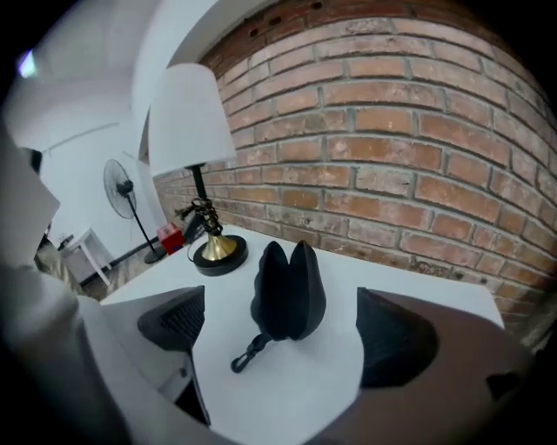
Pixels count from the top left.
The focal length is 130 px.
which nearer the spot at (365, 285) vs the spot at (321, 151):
The spot at (365, 285).
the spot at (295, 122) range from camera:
252 millimeters.
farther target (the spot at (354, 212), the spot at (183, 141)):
The spot at (354, 212).
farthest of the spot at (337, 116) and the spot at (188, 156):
The spot at (337, 116).
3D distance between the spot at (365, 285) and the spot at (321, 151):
273 millimeters.
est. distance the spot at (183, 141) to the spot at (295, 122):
234 millimeters.
